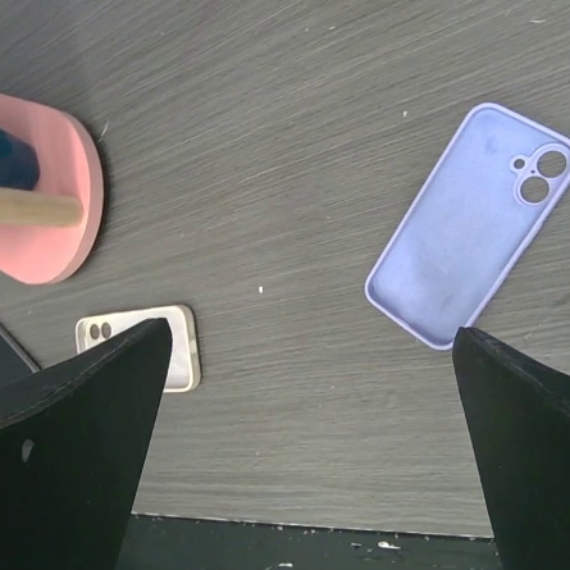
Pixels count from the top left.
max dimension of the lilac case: 15 cm
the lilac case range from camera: 32 cm
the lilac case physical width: 8 cm
